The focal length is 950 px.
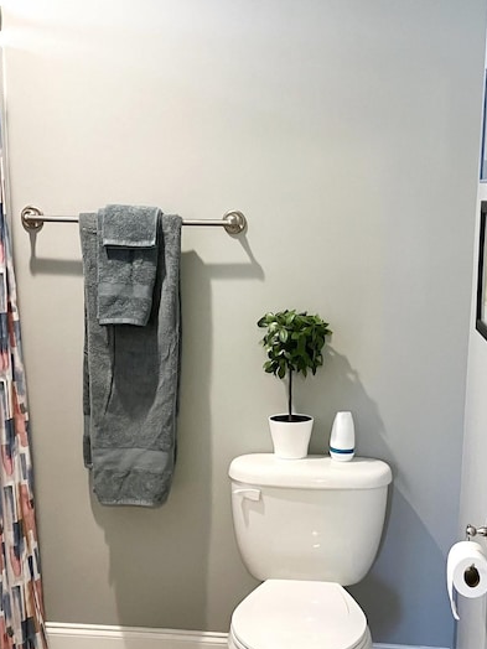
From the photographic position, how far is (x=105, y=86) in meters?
2.93

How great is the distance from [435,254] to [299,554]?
978mm

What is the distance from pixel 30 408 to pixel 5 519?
0.40 m

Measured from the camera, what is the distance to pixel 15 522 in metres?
2.92

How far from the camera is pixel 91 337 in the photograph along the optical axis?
9.53 ft

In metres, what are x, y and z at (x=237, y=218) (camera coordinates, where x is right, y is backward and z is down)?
(-0.02, -2.90, -0.32)

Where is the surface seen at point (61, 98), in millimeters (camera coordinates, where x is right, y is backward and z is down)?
(-557, -2954, -690)

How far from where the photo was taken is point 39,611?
3.04m

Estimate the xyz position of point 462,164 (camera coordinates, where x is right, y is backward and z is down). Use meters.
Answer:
(0.64, -2.83, -0.47)

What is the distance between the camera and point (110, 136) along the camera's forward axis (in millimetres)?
2949

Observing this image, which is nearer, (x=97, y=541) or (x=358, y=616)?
(x=358, y=616)

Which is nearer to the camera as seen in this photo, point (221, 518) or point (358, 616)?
point (358, 616)

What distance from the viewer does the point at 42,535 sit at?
312 centimetres

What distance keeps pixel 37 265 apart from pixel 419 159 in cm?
122

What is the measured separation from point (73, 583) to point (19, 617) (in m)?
0.26

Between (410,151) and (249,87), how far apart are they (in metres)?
0.52

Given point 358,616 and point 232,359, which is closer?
point 358,616

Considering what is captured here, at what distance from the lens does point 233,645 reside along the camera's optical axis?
244 cm

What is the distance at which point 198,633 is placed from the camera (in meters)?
3.09

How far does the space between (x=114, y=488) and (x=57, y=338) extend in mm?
512

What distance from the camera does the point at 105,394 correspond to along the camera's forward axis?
9.54 ft
